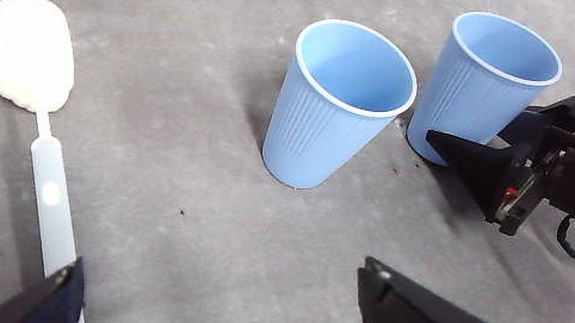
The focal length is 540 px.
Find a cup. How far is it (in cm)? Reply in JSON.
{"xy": [350, 81], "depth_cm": 39.6}
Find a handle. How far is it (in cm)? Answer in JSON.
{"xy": [55, 224], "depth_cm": 32.7}
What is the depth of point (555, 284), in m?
0.433
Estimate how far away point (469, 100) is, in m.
0.404
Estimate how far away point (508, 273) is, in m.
0.425
